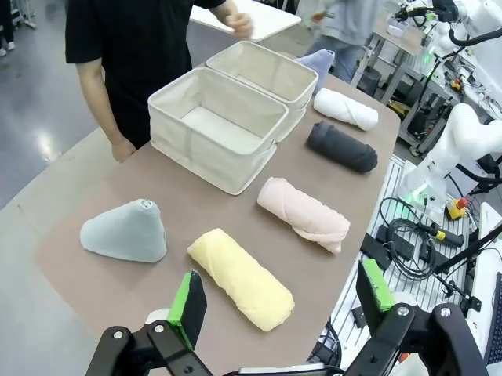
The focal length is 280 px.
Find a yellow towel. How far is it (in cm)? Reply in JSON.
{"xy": [260, 297], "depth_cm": 47.4}
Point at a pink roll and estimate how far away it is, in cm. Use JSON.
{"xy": [316, 222], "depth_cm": 58.6}
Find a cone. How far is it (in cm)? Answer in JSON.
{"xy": [126, 233], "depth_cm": 46.1}
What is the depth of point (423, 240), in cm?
86.9
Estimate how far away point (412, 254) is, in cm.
81.7
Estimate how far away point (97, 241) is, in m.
0.488
